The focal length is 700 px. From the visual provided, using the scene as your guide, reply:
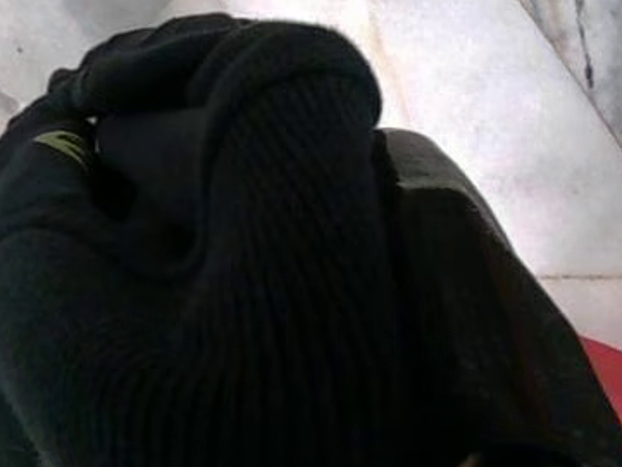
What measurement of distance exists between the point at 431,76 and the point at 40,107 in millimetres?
615

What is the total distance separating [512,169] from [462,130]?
6.8 centimetres

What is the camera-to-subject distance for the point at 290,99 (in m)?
0.06

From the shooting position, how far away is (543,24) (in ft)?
2.33

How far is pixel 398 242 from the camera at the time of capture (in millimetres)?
65

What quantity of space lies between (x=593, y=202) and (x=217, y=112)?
758 mm

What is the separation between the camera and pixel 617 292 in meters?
0.79

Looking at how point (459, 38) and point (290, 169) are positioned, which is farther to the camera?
point (459, 38)

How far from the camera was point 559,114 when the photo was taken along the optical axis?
2.401ft

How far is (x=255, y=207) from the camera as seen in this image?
2.28 inches

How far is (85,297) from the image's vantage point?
0.06 metres

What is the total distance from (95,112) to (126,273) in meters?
0.04

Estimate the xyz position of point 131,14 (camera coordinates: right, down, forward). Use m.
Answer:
(-0.159, -0.195, 0.597)

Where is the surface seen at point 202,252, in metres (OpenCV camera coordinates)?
(-0.010, 0.002, 0.061)

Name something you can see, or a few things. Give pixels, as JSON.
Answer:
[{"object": "black knitted cloth", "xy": [197, 280]}]

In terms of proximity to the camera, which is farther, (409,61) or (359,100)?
(409,61)

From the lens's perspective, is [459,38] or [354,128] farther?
[459,38]

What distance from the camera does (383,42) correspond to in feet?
2.19
